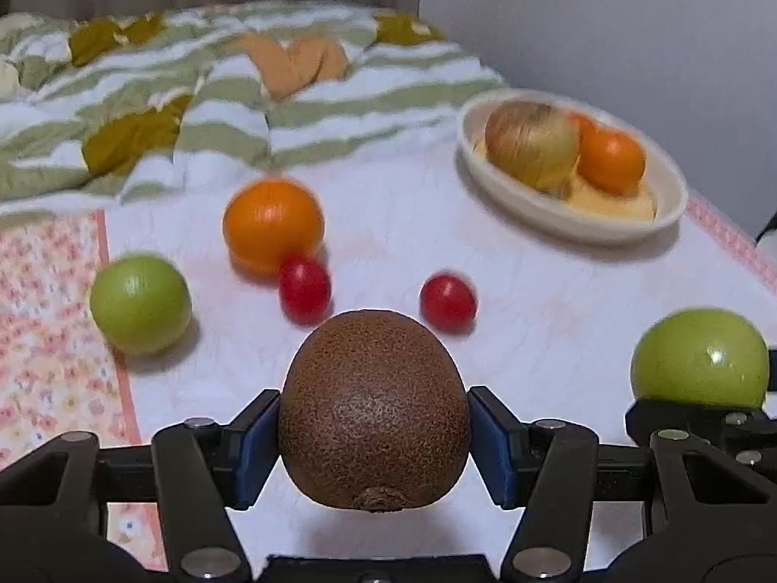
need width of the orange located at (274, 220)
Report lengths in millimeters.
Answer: Around 56 mm across.
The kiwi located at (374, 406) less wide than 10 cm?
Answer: yes
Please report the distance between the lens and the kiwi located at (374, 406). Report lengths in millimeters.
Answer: 128 mm, roughly.
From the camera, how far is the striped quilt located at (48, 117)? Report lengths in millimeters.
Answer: Maybe 733 mm.
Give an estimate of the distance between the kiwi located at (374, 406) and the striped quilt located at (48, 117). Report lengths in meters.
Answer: I'd say 0.832 m.
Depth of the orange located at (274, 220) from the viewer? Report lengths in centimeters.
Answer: Approximately 30.3 cm.
